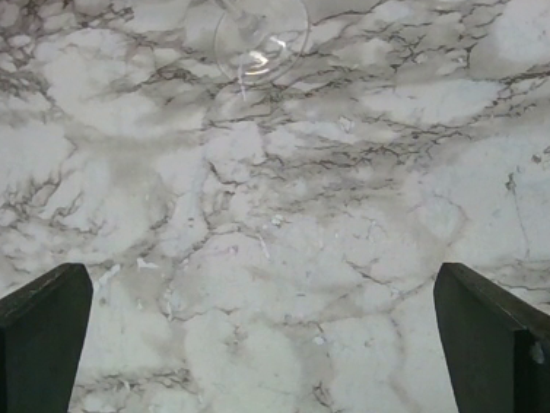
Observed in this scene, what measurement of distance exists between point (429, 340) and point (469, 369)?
0.21 m

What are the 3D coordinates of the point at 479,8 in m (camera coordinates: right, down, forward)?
(0.113, -0.109, 0.344)

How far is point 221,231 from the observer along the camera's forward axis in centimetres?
39.2

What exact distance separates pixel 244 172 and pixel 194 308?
8.8 centimetres

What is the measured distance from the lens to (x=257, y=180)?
387 mm

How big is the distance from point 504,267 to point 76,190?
0.29 meters

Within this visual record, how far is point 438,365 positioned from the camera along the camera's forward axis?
0.32 m

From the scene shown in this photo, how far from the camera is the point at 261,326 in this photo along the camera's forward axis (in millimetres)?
367

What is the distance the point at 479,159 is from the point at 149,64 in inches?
9.44

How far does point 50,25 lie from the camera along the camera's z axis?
501mm

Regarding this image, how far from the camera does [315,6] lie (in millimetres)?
393

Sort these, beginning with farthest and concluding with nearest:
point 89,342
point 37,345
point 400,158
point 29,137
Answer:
point 29,137
point 89,342
point 400,158
point 37,345

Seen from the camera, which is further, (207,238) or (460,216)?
(207,238)

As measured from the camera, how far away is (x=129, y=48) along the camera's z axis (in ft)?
1.50

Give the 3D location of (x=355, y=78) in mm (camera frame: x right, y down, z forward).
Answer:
(47, -75, 370)

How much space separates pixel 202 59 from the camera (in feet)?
1.39

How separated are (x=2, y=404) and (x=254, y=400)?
0.882 ft

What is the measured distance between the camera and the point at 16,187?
48.2 centimetres

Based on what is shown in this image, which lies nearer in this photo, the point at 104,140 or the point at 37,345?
the point at 37,345

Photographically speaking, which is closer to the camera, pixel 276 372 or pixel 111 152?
pixel 276 372

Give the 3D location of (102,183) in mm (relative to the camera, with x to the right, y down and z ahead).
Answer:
(-120, -16, 443)

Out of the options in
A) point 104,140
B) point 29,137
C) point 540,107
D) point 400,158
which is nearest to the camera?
point 540,107

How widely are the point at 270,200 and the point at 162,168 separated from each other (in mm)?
86
